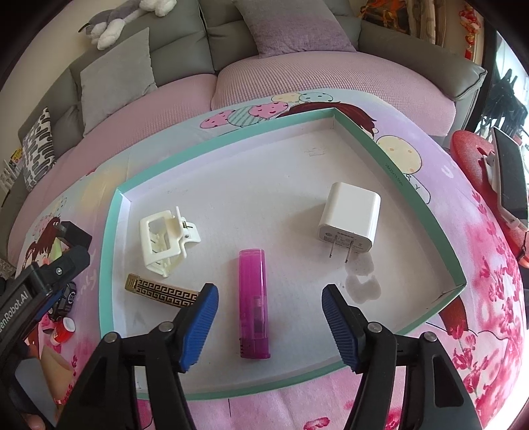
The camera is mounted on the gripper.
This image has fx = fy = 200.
How wide is the slim pink lighter @ x=252, y=305 from the gripper's point of view? Use centimeters. Reply in plain English. Answer: roughly 1.9 cm
Taking depth into account, what's the distance between the white plug charger @ x=349, y=217 and the slim pink lighter @ x=252, y=305? Use centimeters. Reply in plain English. Answer: That's roughly 9.1 cm.
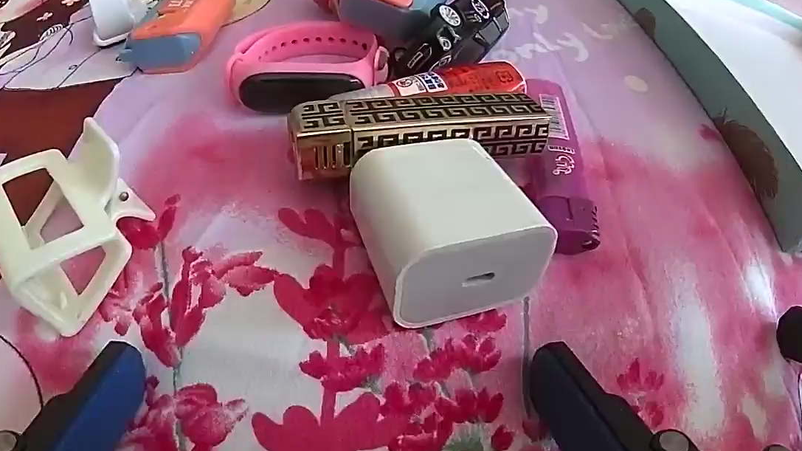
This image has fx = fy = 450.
How wide is the white charger block @ x=454, y=237 from the gripper's point of view? Use centimeters. Reply in plain English. Answer: roughly 4.2 cm
Taking depth into account, what's the distance between the gold patterned case @ x=330, y=133 and the white charger block @ x=454, y=237? Use centimeters. Reply in plain English. Answer: That's roughly 4.6 cm.
